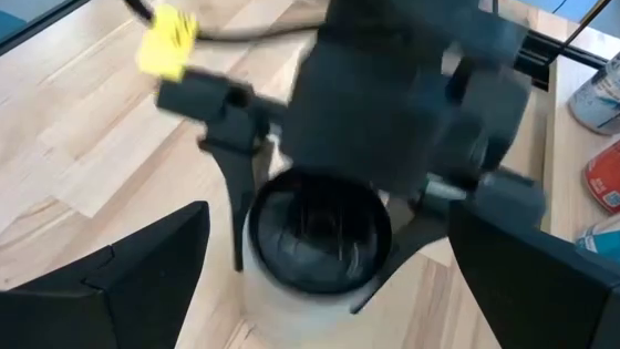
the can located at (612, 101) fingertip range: 35.9 centimetres
